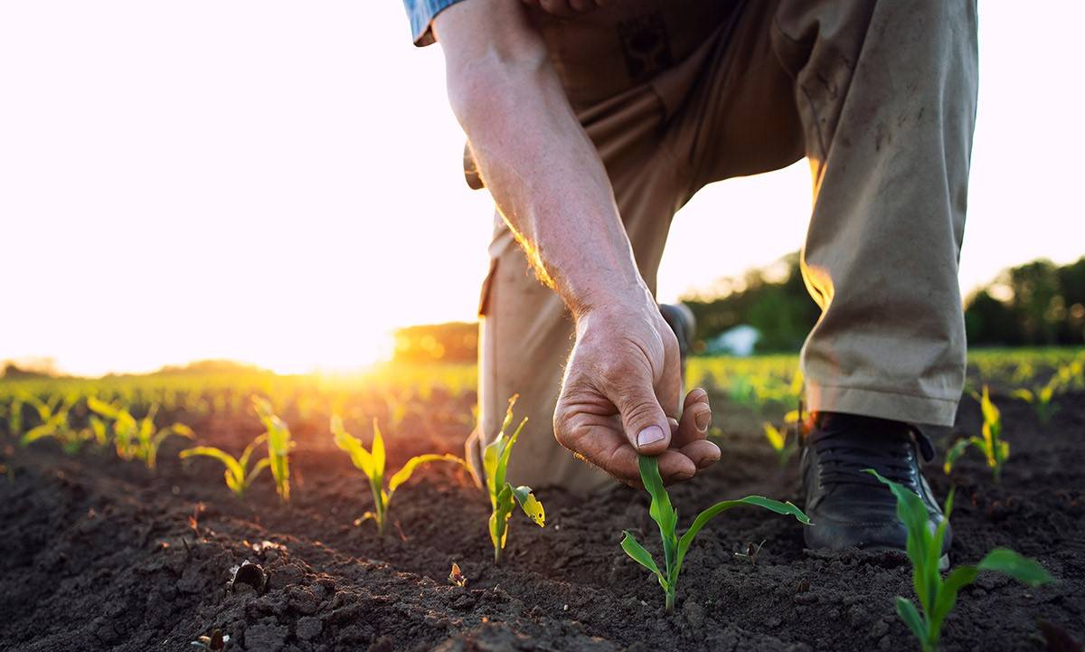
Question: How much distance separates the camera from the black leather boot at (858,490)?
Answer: 77.5 centimeters.

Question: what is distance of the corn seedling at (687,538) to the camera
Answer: 62.2 centimeters.

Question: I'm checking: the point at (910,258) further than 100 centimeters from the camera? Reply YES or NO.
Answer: NO.

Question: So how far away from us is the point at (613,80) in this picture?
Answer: 102.5 centimeters.

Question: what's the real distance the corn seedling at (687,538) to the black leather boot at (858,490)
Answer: 22.9 centimeters.

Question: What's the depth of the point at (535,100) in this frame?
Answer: 70.5 centimeters.

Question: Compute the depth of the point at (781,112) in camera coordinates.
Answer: 100.9 centimeters.

